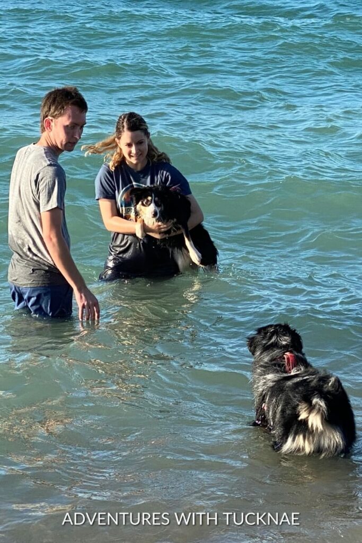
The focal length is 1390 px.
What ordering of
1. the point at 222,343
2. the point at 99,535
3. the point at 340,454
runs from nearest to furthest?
1. the point at 99,535
2. the point at 340,454
3. the point at 222,343

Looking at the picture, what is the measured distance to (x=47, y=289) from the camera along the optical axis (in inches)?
389

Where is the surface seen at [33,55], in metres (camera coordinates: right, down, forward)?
(-3.18, -4.64, 29.85)

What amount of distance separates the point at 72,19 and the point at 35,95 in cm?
1012

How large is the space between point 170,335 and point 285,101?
52.8ft

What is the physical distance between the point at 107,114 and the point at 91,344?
14.4 meters

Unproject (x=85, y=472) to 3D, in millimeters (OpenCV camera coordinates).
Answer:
(-506, 1067, 7369)

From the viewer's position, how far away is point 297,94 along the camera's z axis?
27.6 meters

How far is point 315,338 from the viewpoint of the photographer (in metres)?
11.1

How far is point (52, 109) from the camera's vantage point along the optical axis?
29.3 ft

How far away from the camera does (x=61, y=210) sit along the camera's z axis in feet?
29.2

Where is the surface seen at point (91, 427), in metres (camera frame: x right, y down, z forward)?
(-0.54, 0.93, 8.30)

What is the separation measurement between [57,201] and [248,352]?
243cm

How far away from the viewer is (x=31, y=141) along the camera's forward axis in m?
21.6

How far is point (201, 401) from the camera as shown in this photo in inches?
357

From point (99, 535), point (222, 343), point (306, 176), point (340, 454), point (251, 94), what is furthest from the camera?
point (251, 94)

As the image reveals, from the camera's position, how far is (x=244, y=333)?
11342mm

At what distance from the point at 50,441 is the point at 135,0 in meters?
33.3

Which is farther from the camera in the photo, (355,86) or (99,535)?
(355,86)

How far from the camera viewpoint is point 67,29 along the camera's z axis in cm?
3356

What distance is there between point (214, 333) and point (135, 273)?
65.4 inches

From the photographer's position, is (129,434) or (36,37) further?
(36,37)

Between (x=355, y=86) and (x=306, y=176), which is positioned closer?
(x=306, y=176)
